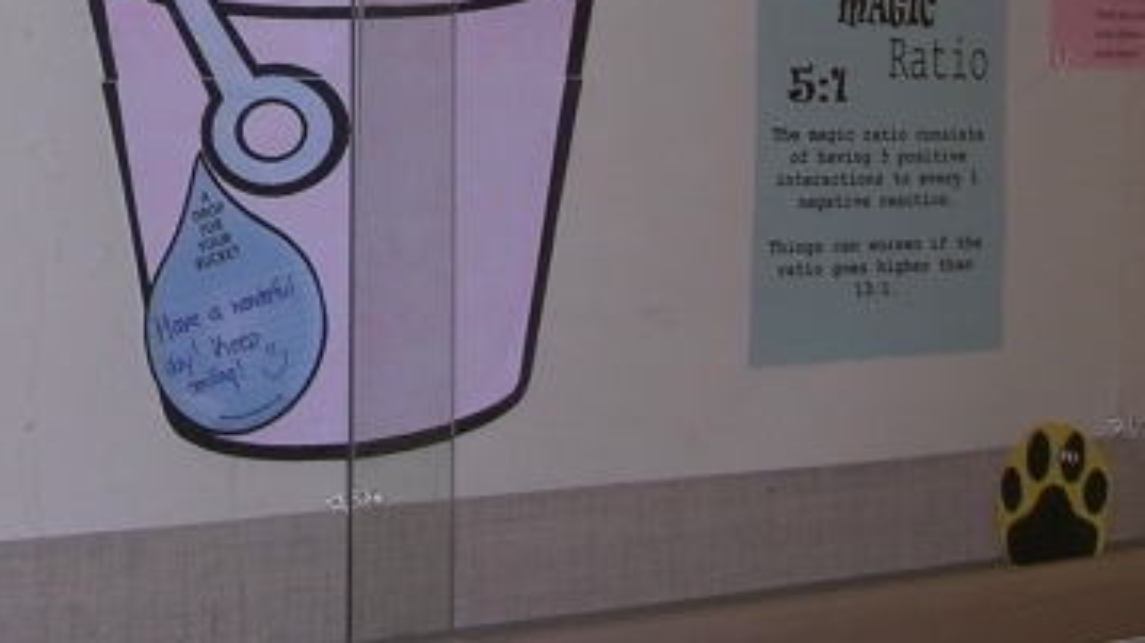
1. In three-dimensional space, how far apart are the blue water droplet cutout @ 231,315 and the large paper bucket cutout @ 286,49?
Best guess: 0.15m.
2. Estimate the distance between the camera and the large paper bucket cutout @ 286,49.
Roughly 1.43m from the viewpoint.
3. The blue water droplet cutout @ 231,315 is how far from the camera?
It's roughly 1.41m from the lens.
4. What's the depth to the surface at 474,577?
It's 1.48m away.
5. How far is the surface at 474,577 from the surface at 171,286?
About 0.26m apart.
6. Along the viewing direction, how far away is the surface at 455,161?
1.47m or so.
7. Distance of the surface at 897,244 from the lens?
1.61m.
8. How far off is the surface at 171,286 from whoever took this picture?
That's 1.40m.
